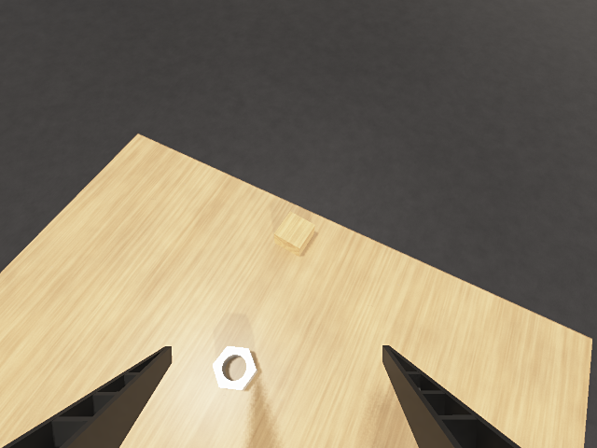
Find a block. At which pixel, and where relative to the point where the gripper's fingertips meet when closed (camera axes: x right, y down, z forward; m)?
(294, 233), offset (0.006, -0.054, 0.170)

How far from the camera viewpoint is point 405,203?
1346mm

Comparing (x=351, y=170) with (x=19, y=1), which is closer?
(x=351, y=170)

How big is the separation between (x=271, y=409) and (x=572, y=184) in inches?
65.88

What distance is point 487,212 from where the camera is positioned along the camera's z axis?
52.73 inches

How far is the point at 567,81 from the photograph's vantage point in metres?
1.724

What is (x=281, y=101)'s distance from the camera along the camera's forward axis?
5.234ft

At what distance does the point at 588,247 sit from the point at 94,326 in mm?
1620

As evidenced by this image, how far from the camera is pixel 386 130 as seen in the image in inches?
60.21

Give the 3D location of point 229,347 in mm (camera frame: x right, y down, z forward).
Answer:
(-59, 106, 286)

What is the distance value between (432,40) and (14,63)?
2175mm

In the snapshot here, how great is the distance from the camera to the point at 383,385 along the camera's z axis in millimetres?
291

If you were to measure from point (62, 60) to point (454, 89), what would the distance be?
197.5cm

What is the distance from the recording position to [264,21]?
1888mm

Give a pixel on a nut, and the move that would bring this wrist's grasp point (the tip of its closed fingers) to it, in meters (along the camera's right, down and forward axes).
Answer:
(223, 364), offset (-0.053, 0.055, 0.119)

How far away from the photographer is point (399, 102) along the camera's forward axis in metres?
1.617

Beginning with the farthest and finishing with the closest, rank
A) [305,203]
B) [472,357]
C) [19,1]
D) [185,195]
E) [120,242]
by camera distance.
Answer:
[19,1], [305,203], [185,195], [120,242], [472,357]

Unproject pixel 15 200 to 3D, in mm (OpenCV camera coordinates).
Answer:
(-1102, -93, 1300)
